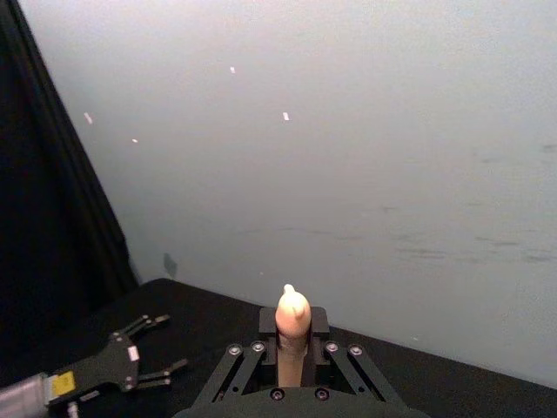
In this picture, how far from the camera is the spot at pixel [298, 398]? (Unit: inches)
That's 3.8in.
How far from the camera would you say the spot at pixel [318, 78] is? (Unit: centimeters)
Around 43.6cm.
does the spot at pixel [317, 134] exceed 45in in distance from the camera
Nope.
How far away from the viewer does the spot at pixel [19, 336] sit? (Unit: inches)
Looks like 33.2in.
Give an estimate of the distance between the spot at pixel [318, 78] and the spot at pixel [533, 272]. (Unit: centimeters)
About 33.1cm, straight-line.
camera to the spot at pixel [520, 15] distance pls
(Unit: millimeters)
That's 297mm.
